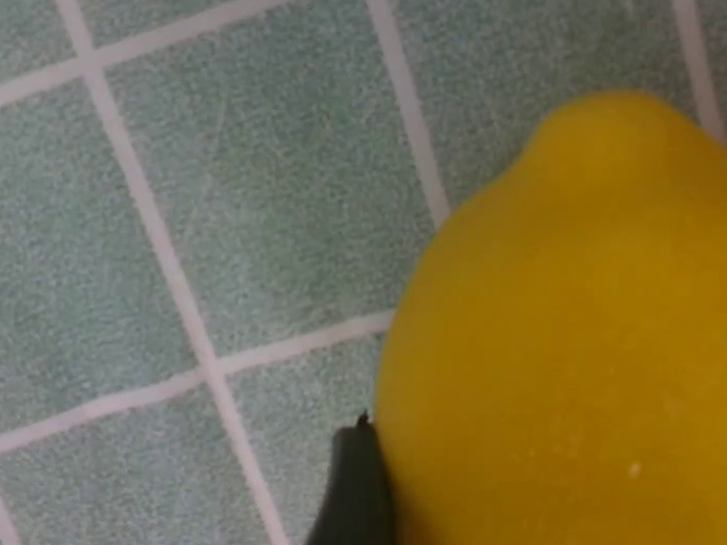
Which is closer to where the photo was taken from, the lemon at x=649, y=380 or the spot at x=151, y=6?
lemon at x=649, y=380
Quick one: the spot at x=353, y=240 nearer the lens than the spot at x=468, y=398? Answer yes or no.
no
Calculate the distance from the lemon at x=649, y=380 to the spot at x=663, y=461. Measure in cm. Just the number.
0.7
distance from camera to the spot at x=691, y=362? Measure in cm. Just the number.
8.8
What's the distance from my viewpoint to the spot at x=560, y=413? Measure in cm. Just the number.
9.0
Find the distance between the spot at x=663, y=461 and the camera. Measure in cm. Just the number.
8.6
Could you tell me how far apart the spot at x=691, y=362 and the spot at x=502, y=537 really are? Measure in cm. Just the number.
2.3
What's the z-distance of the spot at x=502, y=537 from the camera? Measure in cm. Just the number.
8.9
